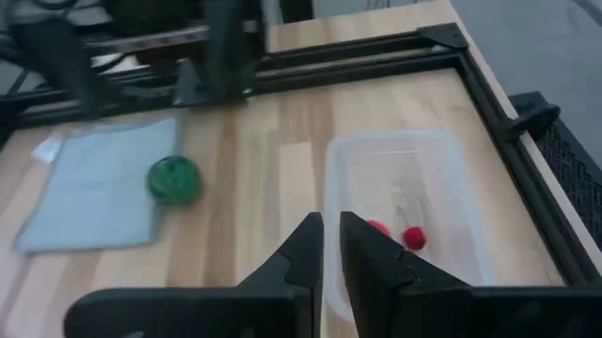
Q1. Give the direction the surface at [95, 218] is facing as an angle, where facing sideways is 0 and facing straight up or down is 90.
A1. 89°

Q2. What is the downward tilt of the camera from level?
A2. 57°

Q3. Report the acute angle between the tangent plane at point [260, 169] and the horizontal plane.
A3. 0°

